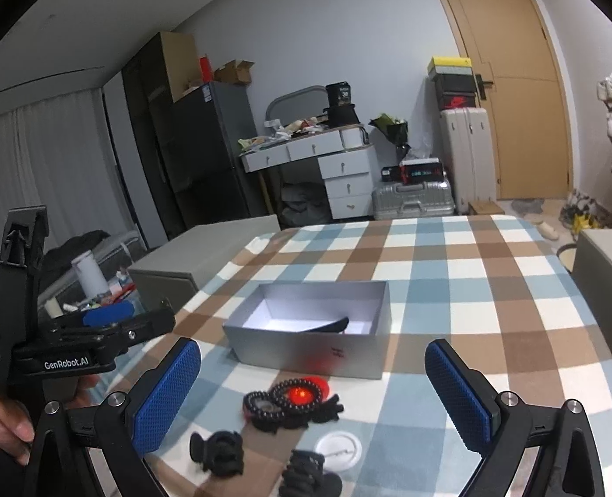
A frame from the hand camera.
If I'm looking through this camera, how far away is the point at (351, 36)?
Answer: ~164.6 cm
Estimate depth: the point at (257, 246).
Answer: ~70.8 cm
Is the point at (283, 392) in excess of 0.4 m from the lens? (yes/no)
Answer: No
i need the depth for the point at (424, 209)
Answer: ~140.1 cm
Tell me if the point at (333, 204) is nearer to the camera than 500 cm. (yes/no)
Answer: Yes
